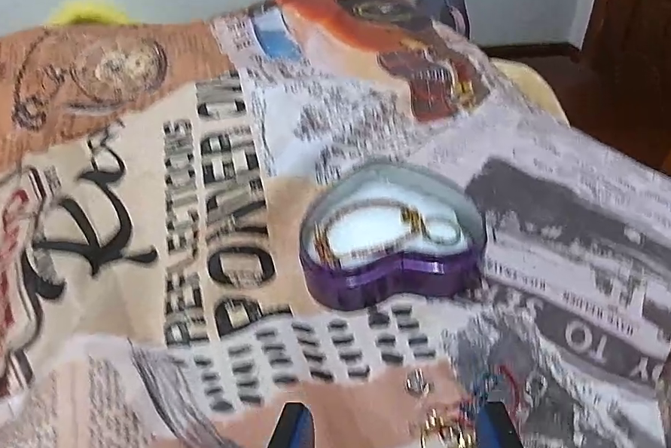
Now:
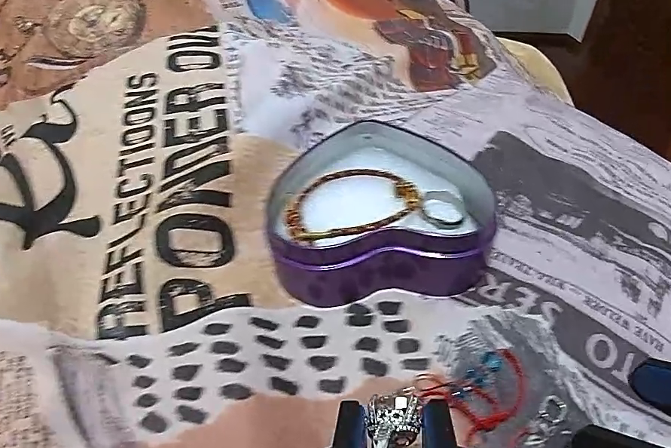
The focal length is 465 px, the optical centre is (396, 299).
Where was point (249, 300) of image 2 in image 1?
[289, 310]
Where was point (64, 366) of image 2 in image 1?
[144, 367]
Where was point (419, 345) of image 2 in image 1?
[427, 340]
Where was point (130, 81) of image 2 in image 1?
[167, 128]
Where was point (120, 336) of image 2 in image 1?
[186, 343]
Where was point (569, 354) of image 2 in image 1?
[550, 340]
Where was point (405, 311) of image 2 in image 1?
[414, 312]
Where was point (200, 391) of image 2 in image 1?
[256, 381]
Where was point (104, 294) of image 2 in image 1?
[168, 311]
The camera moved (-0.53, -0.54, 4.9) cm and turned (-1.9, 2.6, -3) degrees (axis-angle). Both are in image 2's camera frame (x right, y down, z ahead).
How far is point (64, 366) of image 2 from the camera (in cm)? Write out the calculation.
In image 1: (144, 367)
Lens distortion: too large to triangulate
Depth by eye ≈ 13.4 cm
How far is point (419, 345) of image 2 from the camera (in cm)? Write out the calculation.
In image 1: (427, 340)
Lens distortion: small
Corrected for the turn = (427, 340) rotated by (1.9, -2.6, 3) degrees = (404, 325)
Shift in y = 325 − 345 = -20 px
Pixels from centre = 325 − 299 = 26 px
Depth = (focal length × move down − pixels from centre × move ahead) ÷ shift = (465 × (-0.54) − 26 × 4.9) ÷ (-20) = (-251.1 − 127.4) ÷ (-20) = -378.5 ÷ (-20) = 18.9 cm
